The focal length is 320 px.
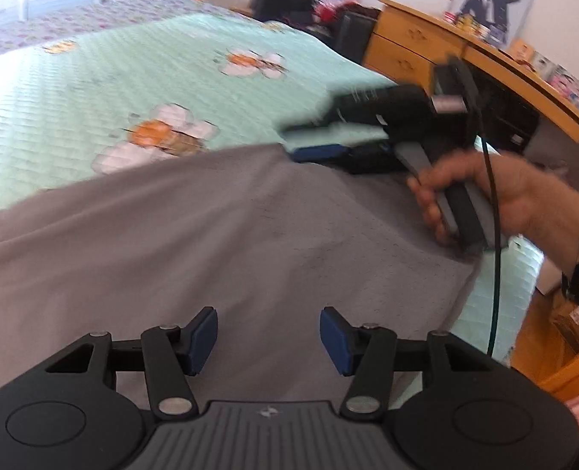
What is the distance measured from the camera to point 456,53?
3.268 feet

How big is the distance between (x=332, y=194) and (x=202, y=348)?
19.2cm

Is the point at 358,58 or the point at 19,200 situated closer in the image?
the point at 19,200

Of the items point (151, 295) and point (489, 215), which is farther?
point (489, 215)

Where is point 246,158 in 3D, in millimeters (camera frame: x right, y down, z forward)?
(-37, -67, 275)

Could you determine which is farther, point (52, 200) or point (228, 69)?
point (228, 69)

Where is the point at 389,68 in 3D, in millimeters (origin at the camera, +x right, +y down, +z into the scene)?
(462, -749, 1251)

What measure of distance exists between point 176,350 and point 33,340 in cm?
11.1

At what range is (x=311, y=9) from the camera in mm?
1553

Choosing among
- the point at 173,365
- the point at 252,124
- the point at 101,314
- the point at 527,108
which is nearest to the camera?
the point at 173,365

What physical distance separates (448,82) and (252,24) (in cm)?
77.2

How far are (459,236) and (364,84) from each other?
45.5cm

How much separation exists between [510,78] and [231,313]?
1301 mm

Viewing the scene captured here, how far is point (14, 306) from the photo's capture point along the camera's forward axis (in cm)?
13.5

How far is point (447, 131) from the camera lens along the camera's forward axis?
0.244m

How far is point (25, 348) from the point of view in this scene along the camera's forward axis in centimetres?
12.3

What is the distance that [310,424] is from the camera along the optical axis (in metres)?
0.055

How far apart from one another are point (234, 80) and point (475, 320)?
447 millimetres

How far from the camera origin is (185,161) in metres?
0.253

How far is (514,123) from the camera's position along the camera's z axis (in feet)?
3.634

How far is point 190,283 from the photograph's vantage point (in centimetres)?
18.6

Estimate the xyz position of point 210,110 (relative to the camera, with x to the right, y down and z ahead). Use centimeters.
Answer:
(-9.4, -15.2, 35.7)

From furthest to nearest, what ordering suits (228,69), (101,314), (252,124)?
(228,69)
(252,124)
(101,314)
